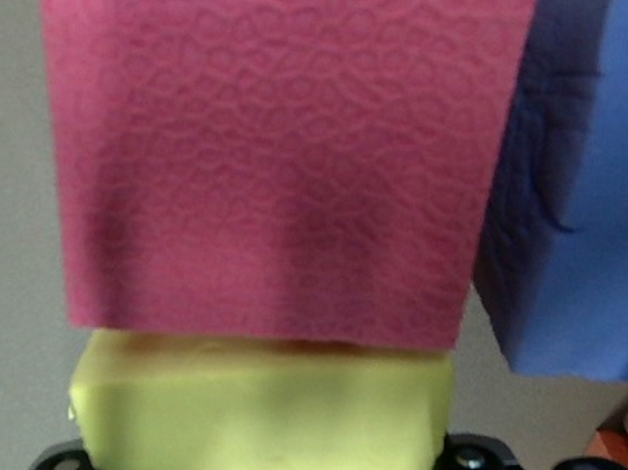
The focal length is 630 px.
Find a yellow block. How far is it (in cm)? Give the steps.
Location: (266, 441)
Edges: (81, 438), (433, 463)
Apparent size = √((433 − 81)² + (463 − 438)²) = 353 px
True size ≈ 5.9 cm
Distance from the camera = focal length × true size / apparent size = 630 × 5.9 / 353 = 10.5 cm
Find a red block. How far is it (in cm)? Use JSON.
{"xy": [275, 124], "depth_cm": 7.5}
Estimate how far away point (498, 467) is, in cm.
11.0
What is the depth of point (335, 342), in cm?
10.0
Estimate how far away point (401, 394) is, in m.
0.100
